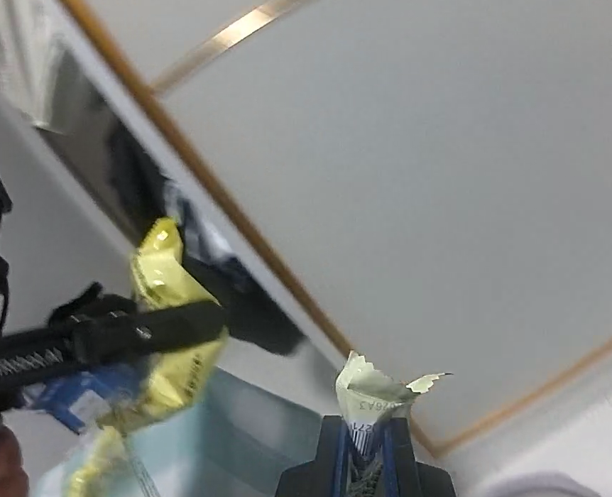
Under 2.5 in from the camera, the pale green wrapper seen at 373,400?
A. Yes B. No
B
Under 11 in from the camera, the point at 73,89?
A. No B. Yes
A
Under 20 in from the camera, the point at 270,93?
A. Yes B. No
A
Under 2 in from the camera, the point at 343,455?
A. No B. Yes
A
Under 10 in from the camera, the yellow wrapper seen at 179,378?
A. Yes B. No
A
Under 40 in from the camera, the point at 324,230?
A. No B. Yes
B
